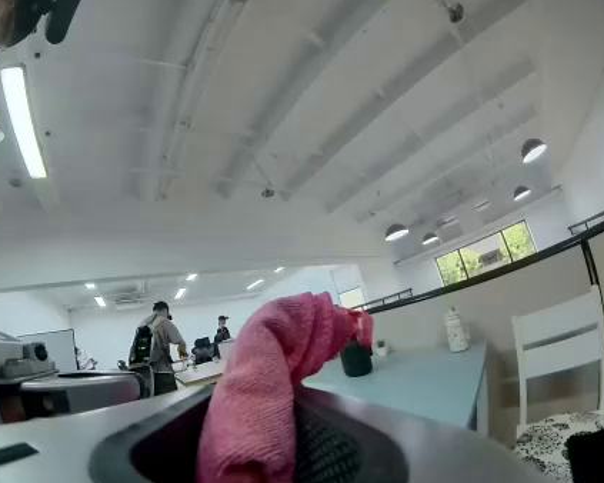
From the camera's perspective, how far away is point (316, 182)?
15.330 feet

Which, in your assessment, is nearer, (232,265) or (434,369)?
(434,369)

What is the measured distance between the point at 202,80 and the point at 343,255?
4.433 metres

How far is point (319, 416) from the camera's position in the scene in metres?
0.062

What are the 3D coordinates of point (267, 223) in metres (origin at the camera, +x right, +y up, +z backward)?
(-0.656, 0.355, -4.187)

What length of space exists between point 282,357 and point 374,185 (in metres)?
5.379

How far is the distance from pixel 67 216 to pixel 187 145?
205.5 cm

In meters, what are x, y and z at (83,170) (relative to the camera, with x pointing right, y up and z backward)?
(-2.818, 1.110, -1.967)

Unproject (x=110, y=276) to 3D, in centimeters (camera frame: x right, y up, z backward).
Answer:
(-249.9, -38.4, -211.7)

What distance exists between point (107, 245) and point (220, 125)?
7.446ft

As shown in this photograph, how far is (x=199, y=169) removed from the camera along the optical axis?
3060 millimetres

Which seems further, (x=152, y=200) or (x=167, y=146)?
(x=152, y=200)

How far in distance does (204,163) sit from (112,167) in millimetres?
1347

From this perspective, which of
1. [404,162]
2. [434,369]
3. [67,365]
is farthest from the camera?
[404,162]

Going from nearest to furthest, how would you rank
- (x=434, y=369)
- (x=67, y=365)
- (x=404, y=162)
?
(x=434, y=369), (x=67, y=365), (x=404, y=162)

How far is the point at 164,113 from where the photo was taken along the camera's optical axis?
189.9 cm

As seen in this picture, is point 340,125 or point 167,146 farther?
point 340,125

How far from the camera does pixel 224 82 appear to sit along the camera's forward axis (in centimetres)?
210.6

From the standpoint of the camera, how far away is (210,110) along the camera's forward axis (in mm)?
2335

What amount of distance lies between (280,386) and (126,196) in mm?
3812

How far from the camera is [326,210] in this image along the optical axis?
5522 millimetres

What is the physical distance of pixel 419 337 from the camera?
1.010 m

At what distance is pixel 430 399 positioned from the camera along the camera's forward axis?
482 millimetres
